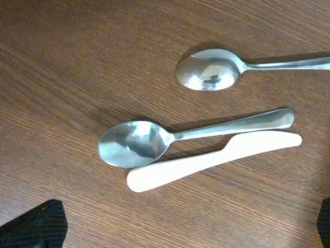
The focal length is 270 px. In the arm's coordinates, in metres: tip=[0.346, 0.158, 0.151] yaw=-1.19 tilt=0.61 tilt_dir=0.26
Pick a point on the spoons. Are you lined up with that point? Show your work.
Spoons: pixel (136, 142)
Going straight down, the gripper lands at: (179, 179)
Error right in the image: about -0.040 m
Error up in the image: about 0.034 m
Image right, in the arm's axes = (cos(yaw), sin(yaw)) = (cos(-1.19), sin(-1.19)) = (0.372, -0.928)
Image up, in the arm's axes = (-sin(yaw), cos(yaw)) = (0.928, 0.372)
Move = error right * image right + error up * image up = -0.040 * (0.372, -0.928) + 0.034 * (0.928, 0.372) = (0.017, 0.050) m
Goal = tip + move = (0.346, 0.158) + (0.017, 0.050) = (0.363, 0.208) m
Distance to move = sqrt(0.017^2 + 0.050^2) = 0.053 m
Lined up (within 0.02 m)? 0.053 >= 0.02, so no
